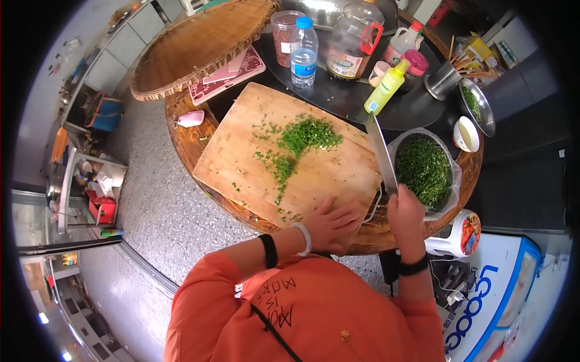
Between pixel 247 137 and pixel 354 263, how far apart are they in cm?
116.7

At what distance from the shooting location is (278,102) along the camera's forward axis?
1.458 feet

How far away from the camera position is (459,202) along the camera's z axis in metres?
0.47

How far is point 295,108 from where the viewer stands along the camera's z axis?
17.24 inches

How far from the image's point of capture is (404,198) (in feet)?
0.95

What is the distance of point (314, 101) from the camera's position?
1.883 feet

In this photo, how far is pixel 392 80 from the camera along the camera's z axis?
300 millimetres

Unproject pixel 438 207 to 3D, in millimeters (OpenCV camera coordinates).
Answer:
(404, 42, 405)

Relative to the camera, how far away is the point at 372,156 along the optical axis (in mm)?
435

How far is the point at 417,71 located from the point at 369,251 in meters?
0.50

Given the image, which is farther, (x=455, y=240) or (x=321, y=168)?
(x=455, y=240)

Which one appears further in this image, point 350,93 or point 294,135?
point 350,93

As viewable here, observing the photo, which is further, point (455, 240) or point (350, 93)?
point (455, 240)

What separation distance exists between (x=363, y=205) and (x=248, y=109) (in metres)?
0.38

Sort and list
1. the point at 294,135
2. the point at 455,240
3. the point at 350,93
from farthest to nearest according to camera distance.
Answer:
the point at 455,240 > the point at 350,93 > the point at 294,135

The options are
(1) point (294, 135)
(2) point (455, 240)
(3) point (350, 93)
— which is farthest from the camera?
(2) point (455, 240)

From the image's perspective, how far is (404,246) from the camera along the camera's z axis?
272 millimetres

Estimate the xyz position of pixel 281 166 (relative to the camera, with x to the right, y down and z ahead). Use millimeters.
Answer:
(-32, -61, 433)

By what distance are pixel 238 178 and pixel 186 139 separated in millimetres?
238

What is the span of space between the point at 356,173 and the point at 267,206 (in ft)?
0.74

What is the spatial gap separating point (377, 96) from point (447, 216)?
1.468 ft

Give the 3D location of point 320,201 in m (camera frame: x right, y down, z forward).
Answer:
(0.058, 0.022, 0.429)

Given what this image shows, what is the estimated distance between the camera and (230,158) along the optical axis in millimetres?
439
